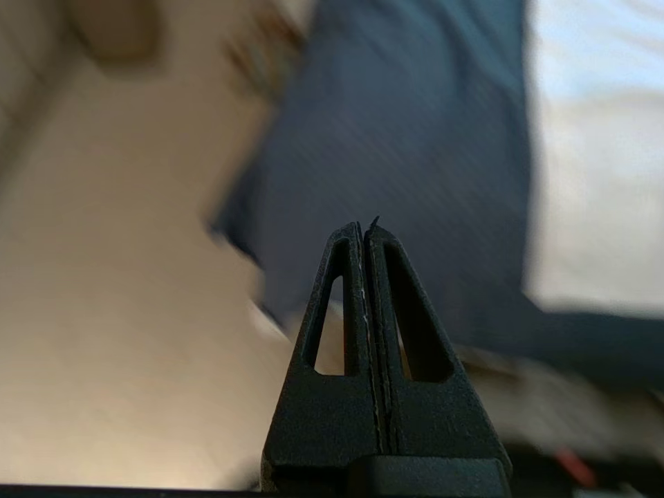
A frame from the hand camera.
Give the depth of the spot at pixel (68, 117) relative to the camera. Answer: 1.17 m.
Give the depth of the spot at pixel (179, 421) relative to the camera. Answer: 0.91 m.
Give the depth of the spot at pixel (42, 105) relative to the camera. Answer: 1.14 m.
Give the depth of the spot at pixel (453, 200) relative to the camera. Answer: 0.36 m.
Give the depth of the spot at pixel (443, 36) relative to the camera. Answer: 0.38 m.
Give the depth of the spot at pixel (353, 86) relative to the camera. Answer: 0.35 m.
